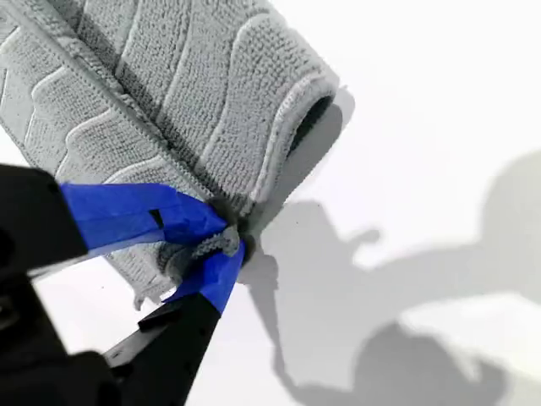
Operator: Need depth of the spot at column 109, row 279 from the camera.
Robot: Maybe 207 mm.
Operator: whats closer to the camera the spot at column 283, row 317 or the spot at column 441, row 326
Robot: the spot at column 441, row 326
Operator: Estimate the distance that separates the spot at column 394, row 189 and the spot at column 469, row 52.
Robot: ~44 mm
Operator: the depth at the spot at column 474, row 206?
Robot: Looks like 115 mm.
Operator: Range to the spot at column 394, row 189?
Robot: Roughly 124 mm.
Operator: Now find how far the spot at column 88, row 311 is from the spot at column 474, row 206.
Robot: Estimated: 210 mm.
